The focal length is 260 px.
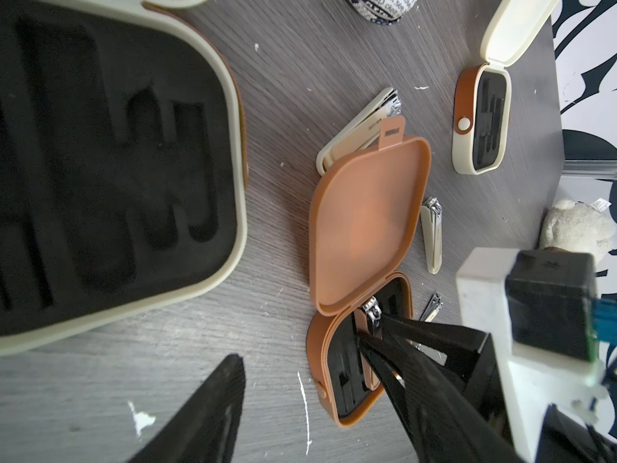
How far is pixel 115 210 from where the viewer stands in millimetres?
105

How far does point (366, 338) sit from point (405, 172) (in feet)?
0.386

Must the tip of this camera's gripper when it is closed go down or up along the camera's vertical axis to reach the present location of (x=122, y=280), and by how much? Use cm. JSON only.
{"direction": "up", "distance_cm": 2.9}

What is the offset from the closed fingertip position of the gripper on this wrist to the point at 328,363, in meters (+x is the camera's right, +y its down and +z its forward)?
(0.011, 0.041, 0.091)

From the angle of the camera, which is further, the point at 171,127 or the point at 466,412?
the point at 171,127

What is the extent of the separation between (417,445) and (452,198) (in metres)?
0.274

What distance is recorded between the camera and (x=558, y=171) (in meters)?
0.646

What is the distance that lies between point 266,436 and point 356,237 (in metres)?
0.146

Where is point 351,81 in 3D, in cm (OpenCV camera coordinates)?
(3.0, -9.7, 17.5)

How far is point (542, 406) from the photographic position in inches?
4.86

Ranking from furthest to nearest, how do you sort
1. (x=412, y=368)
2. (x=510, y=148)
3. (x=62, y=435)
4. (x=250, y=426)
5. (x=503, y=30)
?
(x=510, y=148) > (x=503, y=30) > (x=250, y=426) > (x=62, y=435) > (x=412, y=368)

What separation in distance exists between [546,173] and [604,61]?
0.690 ft

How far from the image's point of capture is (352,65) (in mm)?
173

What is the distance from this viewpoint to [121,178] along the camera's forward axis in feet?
0.344

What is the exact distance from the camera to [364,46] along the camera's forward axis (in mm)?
176

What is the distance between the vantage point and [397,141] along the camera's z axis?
15.2 centimetres

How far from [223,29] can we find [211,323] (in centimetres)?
14.0

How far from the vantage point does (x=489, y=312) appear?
11.1cm

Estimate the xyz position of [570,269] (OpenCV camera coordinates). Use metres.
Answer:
(0.101, 0.014, 0.096)

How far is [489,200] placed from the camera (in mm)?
375

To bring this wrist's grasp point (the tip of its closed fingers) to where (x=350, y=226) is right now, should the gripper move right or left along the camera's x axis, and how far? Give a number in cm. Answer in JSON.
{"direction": "right", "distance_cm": 2.3}

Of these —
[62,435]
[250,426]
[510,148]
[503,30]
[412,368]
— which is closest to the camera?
[412,368]

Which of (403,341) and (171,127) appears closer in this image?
(171,127)

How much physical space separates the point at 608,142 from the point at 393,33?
797mm

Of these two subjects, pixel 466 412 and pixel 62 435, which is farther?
pixel 62 435

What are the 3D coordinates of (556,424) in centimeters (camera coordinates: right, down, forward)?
(12.4, 9.0, 12.6)

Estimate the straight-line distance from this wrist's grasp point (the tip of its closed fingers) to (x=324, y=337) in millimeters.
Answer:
83
